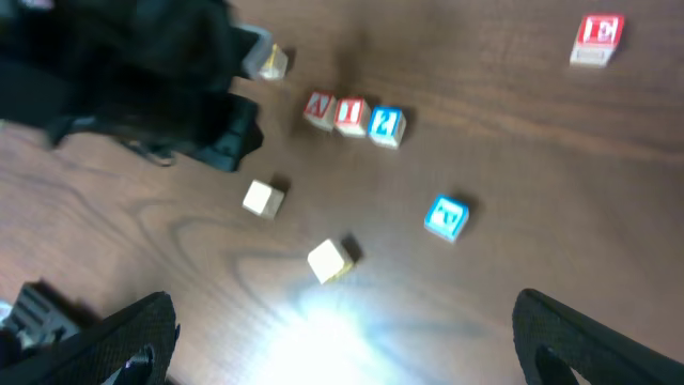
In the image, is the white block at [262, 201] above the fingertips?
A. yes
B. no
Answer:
A
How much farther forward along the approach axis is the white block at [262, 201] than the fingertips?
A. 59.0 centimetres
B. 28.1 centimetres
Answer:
B
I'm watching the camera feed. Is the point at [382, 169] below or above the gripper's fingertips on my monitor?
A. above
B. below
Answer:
A
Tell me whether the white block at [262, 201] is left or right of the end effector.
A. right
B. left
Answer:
B
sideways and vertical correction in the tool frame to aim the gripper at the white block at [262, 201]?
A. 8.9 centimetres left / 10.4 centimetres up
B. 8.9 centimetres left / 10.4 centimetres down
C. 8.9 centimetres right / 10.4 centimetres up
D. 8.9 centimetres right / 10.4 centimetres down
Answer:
B
